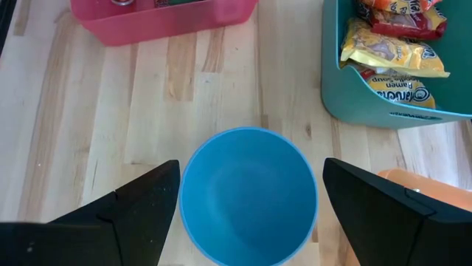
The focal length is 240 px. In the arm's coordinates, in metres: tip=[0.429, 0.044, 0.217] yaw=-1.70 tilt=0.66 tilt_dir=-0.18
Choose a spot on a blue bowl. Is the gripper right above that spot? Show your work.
Blue bowl: at (249, 194)
Where the gripper would land: (235, 193)
Offset right in the picture ~ 0.018 m
Offset up in the picture ~ -0.001 m
Picture right, in the arm's axes = (cos(yaw), sin(yaw)) = (cos(-1.70), sin(-1.70)) = (-0.129, -0.992)
Picture up, in the arm's axes = (-sin(yaw), cos(yaw)) = (0.992, -0.129)
Move = offset right * picture right + offset up * picture up = 0.018 * (-0.129, -0.992) + (-0.001) * (0.992, -0.129) = (-0.003, -0.018) m
Goal = tip + move = (0.429, 0.044) + (-0.003, -0.018) = (0.426, 0.026) m
Distance to move = sqrt((-0.003)**2 + (-0.018)**2) = 0.018 m
Lined up (within 0.02 m)? 0.018 < 0.02, so yes
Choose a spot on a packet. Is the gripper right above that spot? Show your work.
Packet: at (376, 50)
Where the gripper would land: (235, 193)
Offset right in the picture ~ 0.180 m
Offset up in the picture ~ 0.179 m
Picture right, in the arm's axes = (cos(yaw), sin(yaw)) = (cos(-1.70), sin(-1.70)) = (-0.129, -0.992)
Picture up, in the arm's axes = (-sin(yaw), cos(yaw)) = (0.992, -0.129)
Move = offset right * picture right + offset up * picture up = 0.180 * (-0.129, -0.992) + 0.179 * (0.992, -0.129) = (0.154, -0.202) m
Goal = tip + move = (0.429, 0.044) + (0.154, -0.202) = (0.583, -0.158) m
Distance to move = sqrt(0.154**2 + (-0.202)**2) = 0.254 m
Lined up (within 0.02 m)? 0.254 >= 0.02, so no
